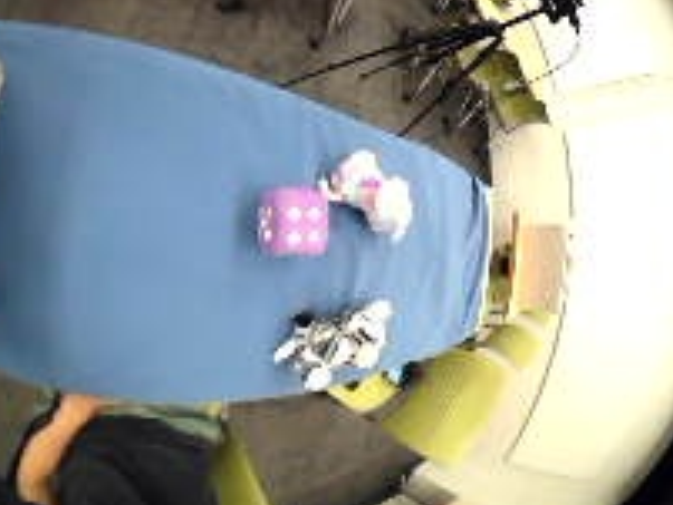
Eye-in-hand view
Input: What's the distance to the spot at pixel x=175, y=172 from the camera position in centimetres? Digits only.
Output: 24.3
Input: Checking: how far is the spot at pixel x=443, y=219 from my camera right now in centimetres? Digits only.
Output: 59.3
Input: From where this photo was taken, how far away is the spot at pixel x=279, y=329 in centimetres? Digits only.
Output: 35.5
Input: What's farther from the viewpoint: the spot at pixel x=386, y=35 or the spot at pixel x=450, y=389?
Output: spot at pixel x=386, y=35
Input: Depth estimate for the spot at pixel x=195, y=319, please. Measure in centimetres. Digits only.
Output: 27.7
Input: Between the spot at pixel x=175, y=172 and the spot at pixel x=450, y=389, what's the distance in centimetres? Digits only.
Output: 120.7
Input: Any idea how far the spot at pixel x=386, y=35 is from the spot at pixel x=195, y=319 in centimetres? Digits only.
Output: 219.5
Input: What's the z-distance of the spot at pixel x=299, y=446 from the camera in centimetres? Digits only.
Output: 140.8
